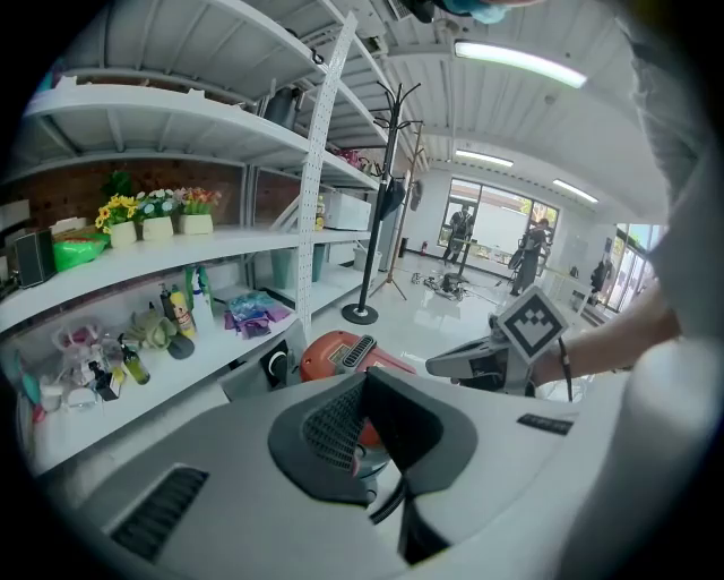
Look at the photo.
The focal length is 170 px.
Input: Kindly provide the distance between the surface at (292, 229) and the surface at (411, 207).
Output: 1.09 metres
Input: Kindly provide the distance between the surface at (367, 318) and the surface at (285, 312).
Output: 0.62 metres
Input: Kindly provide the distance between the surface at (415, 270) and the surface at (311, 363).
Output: 3.05 metres
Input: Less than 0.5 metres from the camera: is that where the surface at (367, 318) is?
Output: nope
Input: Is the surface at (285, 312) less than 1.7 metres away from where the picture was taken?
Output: yep
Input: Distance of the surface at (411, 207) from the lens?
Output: 1.47 metres
